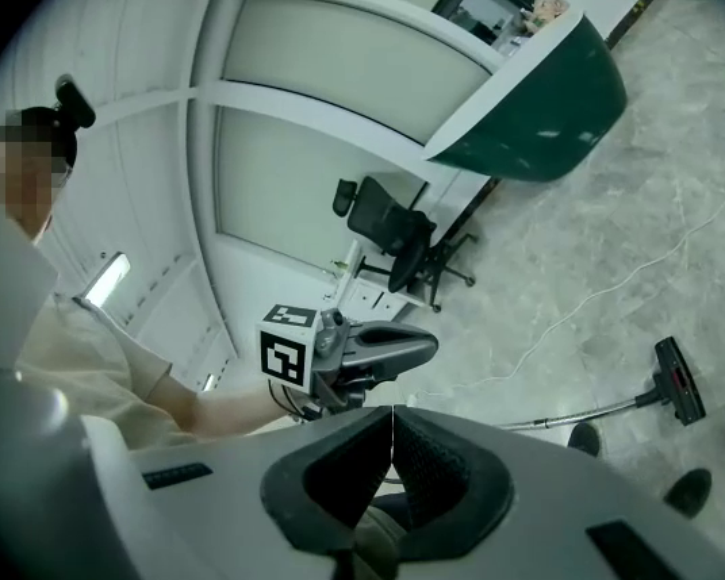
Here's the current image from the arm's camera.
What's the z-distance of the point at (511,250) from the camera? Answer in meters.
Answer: approximately 1.008 meters
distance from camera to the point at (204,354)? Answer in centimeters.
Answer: approximately 329.7 centimeters
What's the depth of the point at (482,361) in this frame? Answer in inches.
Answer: approximately 36.5 inches
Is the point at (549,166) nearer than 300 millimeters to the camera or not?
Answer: no
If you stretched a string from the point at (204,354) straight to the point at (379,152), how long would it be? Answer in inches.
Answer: approximately 166.3 inches
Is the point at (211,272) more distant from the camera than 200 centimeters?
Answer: yes
